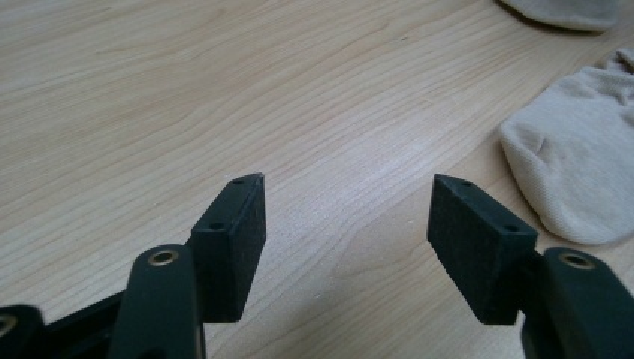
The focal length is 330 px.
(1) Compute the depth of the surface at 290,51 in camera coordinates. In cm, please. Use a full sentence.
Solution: Seen from the camera, the surface at 290,51 lies at a depth of 22.7cm.
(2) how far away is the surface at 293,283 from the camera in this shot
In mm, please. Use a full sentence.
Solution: From the viewpoint of this photo, the surface at 293,283 is 139mm away.
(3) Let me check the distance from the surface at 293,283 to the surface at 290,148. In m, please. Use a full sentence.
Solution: The surface at 290,148 lies at a distance from the surface at 293,283 of about 0.074m.
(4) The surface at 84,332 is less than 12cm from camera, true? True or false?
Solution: True.
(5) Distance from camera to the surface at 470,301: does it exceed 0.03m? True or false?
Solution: True.
